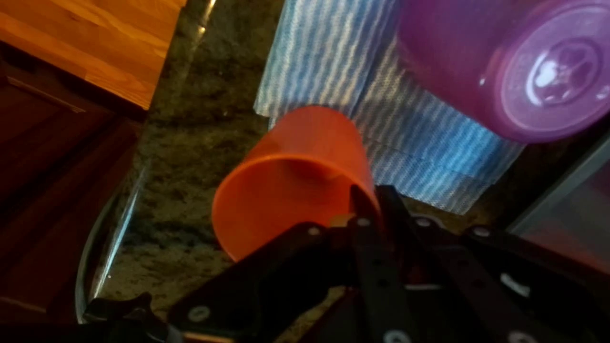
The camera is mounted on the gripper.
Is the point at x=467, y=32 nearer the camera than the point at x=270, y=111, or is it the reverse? point at x=467, y=32
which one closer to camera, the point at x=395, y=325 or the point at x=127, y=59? point at x=395, y=325
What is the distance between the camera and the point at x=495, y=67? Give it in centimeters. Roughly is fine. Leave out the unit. 12
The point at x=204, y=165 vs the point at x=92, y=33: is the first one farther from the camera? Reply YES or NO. NO
